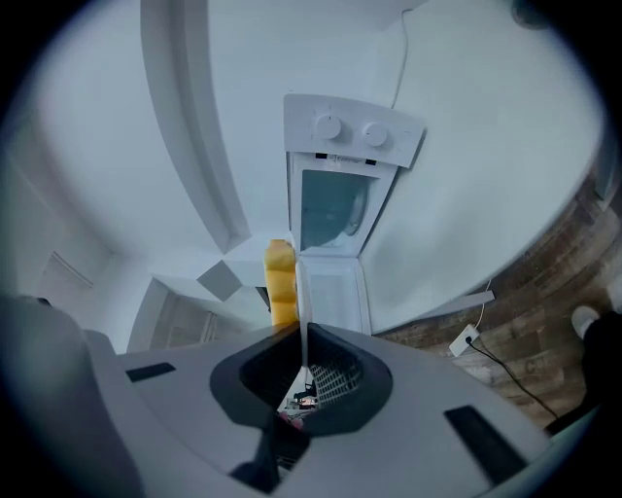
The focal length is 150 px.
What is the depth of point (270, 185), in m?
0.656
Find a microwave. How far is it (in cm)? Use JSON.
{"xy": [336, 210], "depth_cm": 63.7}
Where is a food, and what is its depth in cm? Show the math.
Position in the image: (281, 281)
Edges: (266, 286), (296, 285)
Apparent span = √((296 - 266)² + (286 - 285)²) = 30 px
Actual span ≈ 2.2 cm
Depth = focal length · actual span / apparent span = 150 · 2.2 / 30 = 11.0 cm
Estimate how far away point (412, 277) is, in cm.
25.4
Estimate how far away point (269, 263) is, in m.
0.099
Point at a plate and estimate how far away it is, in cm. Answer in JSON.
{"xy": [302, 306], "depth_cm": 9.9}
